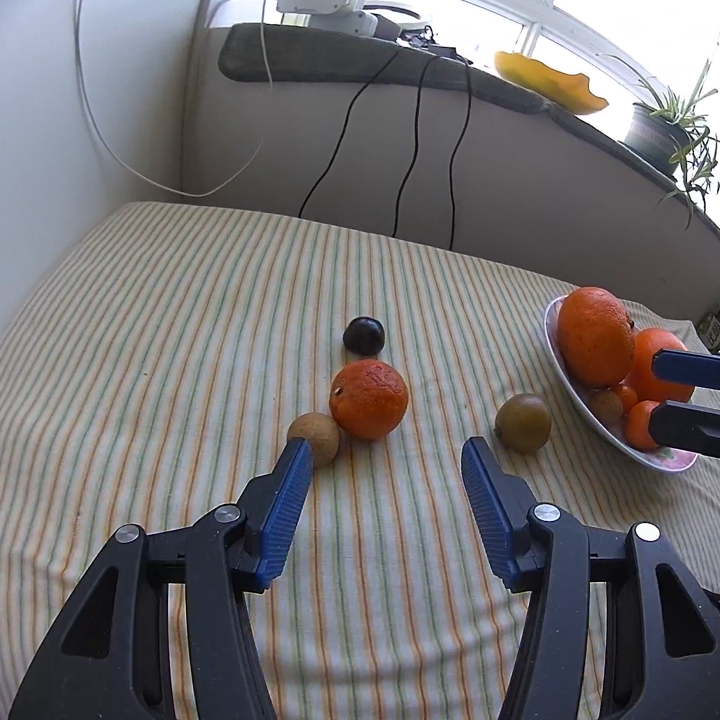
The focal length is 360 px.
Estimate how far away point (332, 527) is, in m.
0.134
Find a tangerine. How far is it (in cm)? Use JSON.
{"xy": [369, 399], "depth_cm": 15.3}
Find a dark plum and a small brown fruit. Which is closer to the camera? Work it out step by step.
Dark plum: pixel (363, 334), depth ≈ 20.1 cm
Small brown fruit: pixel (315, 431), depth ≈ 14.5 cm
Depths: 14.5 < 20.1
Answer: small brown fruit
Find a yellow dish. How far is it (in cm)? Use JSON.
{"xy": [550, 82], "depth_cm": 33.9}
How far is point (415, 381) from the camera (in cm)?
20.8
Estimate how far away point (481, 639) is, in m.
0.109
